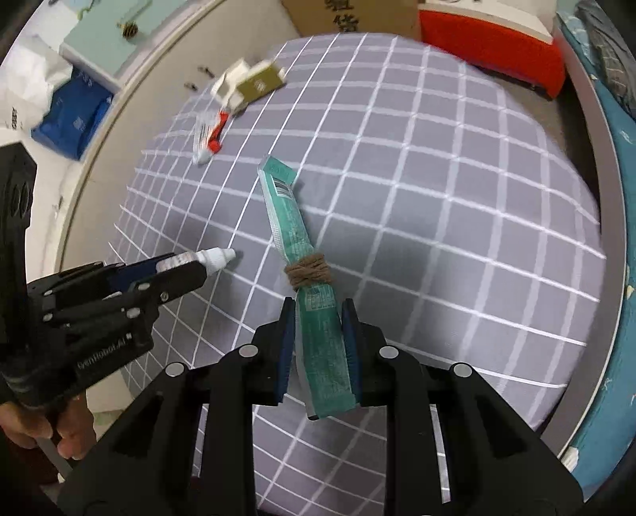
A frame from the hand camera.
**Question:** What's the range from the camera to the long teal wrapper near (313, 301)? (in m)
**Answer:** 0.116 m.

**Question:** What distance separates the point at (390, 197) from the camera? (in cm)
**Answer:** 15.8 cm.

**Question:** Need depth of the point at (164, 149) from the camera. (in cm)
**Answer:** 28.8 cm.

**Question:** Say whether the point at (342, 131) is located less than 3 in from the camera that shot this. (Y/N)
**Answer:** N.

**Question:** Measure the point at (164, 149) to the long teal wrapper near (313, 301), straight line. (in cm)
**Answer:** 33.0 cm.

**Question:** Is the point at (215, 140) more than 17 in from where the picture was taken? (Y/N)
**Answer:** N.

